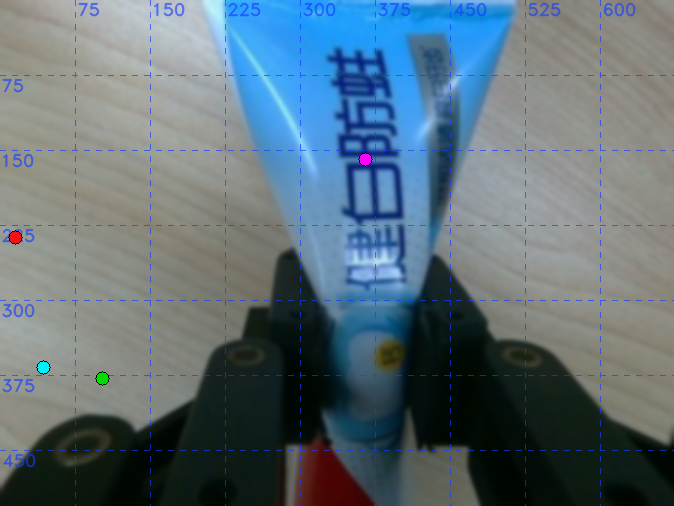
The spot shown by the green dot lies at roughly 5.6 in from the camera.
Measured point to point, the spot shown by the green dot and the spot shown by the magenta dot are 4.7 in apart.
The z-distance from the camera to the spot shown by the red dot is 5.4 in.
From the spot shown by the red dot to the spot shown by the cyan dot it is 1.7 in.
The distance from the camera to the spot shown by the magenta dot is 2.9 in.
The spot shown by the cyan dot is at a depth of 5.6 in.
